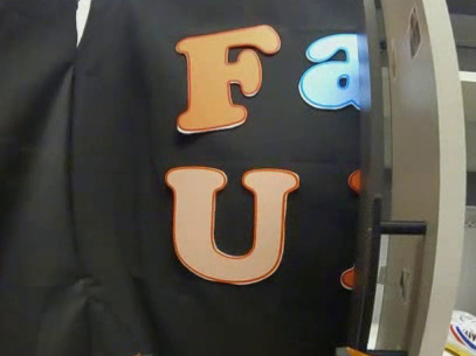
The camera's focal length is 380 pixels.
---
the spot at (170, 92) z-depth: 90.4 cm
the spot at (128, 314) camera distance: 86.7 cm
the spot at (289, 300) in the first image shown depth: 79.2 cm
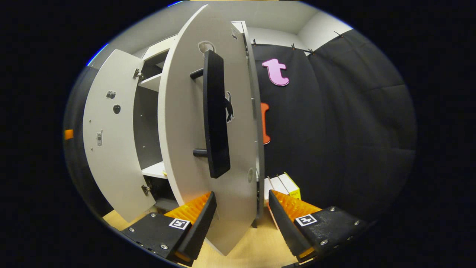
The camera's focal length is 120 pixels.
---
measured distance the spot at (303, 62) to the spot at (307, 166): 90.0 cm
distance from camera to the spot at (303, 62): 66.7 cm
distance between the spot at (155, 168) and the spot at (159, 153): 12.7 cm
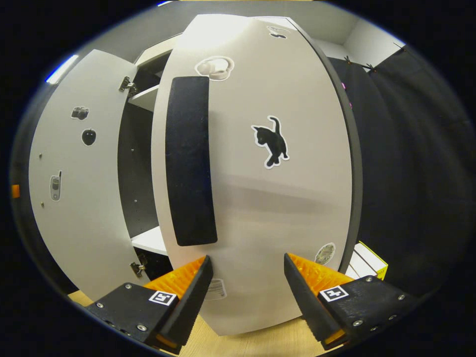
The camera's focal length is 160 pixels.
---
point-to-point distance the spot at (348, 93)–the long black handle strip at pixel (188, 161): 78.8 cm
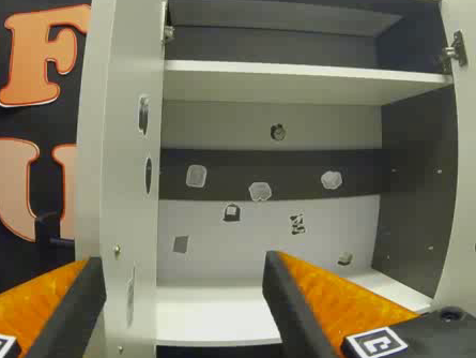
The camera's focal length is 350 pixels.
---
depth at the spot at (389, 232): 64.7 cm
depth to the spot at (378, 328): 9.6 cm
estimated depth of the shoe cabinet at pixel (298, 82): 46.5 cm
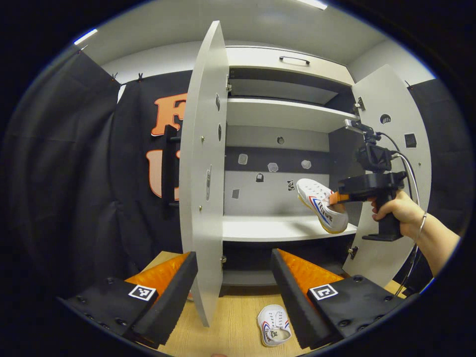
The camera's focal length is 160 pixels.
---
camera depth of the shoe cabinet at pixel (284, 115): 46.7 cm
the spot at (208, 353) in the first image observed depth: 84.8 cm
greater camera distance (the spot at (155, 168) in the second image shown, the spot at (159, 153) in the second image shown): the spot at (159, 153) in the second image shown
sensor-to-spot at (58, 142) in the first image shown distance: 80.8 cm
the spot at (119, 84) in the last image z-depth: 68.8 cm
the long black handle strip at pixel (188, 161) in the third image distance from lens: 11.9 cm
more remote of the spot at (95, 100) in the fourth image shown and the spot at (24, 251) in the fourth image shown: the spot at (24, 251) in the fourth image shown
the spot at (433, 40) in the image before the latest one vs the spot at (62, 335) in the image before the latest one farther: the spot at (433, 40) in the image before the latest one
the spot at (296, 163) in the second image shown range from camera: 67.5 cm
